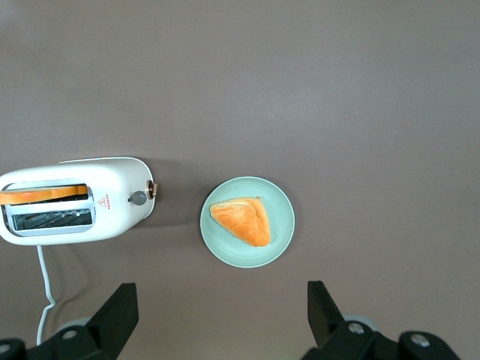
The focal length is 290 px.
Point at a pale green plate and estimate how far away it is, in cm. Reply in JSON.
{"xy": [281, 233], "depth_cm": 63.1}
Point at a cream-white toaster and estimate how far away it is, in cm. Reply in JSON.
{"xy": [75, 200], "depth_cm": 47.4}
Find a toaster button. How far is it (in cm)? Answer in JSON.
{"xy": [139, 197], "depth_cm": 48.2}
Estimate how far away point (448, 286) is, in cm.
66.7
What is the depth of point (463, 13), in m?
0.587
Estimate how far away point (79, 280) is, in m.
0.655
